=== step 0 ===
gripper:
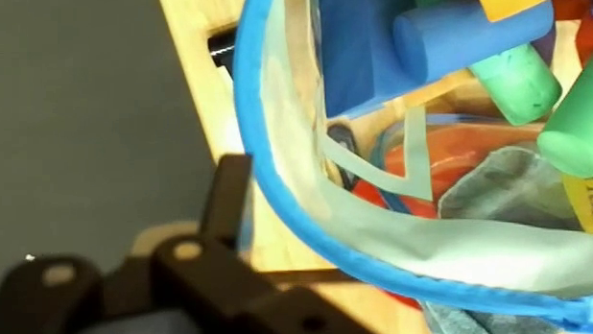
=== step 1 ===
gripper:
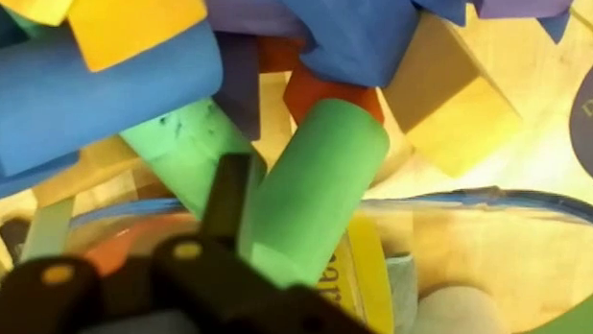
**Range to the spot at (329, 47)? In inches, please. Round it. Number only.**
11

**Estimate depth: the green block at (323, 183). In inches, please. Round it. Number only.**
11

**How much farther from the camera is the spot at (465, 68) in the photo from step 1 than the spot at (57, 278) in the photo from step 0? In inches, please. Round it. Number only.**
6

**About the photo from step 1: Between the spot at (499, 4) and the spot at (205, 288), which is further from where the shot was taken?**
spot at (499, 4)

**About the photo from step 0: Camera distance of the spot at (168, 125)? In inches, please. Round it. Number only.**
77

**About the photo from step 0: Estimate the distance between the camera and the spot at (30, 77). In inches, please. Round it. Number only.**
75

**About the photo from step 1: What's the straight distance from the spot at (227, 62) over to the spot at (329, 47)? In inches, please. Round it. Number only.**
2

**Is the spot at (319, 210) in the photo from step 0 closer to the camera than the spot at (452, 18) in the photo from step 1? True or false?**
False.

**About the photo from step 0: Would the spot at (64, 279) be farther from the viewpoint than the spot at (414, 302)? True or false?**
False.

